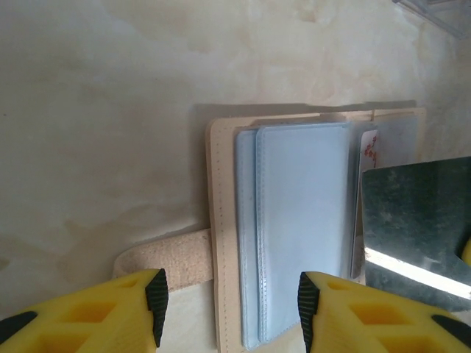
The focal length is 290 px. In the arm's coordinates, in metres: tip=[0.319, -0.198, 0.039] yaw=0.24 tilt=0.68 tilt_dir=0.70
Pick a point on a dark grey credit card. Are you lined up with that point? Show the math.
Dark grey credit card: at (416, 221)
Where the gripper would land if it went straight down: (196, 257)
Gap right in the picture ~ 0.104 m
Gap up in the picture ~ 0.004 m
Picture right, in the arm's axes = (cos(yaw), sin(yaw)) = (cos(0.24), sin(0.24)) = (0.971, 0.238)
Picture up, in the arm's axes = (-sin(yaw), cos(yaw)) = (-0.238, 0.971)
Move = gap right * picture right + gap up * picture up = 0.104 * (0.971, 0.238) + 0.004 * (-0.238, 0.971) = (0.100, 0.029) m
New position = tip + move = (0.319, -0.198) + (0.100, 0.029) = (0.419, -0.169) m
Length of the move = sqrt(0.100**2 + 0.029**2) = 0.104 m
Lined up (within 0.02 m)? 0.104 >= 0.02, so no
